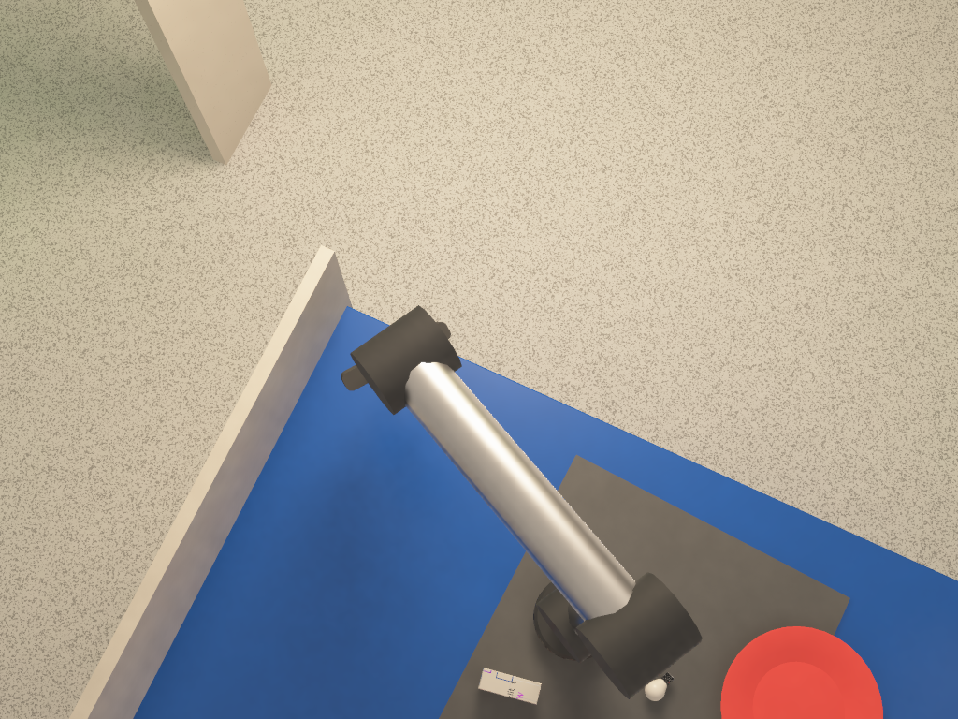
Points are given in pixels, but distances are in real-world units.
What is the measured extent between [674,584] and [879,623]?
291mm

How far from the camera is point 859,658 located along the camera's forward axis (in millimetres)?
1598

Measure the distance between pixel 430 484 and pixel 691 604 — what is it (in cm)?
40.6

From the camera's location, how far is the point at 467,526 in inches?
65.51

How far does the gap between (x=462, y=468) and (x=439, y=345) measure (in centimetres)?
14.1

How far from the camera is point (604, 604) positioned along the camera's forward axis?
118.6cm

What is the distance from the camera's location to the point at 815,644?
1608mm

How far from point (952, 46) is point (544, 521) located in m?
1.90

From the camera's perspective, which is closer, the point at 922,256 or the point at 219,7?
the point at 219,7

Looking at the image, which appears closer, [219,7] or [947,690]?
[947,690]

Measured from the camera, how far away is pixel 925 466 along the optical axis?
234.7cm

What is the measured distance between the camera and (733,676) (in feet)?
5.23

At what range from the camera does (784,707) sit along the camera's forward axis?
5.234ft

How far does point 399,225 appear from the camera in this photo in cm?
247.5

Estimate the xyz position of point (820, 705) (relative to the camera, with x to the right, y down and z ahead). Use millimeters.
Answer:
(469, 474, 1596)

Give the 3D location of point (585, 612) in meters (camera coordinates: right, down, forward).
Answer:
(0.110, 0.261, 1.201)

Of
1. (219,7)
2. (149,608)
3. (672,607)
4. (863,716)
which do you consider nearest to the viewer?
(672,607)
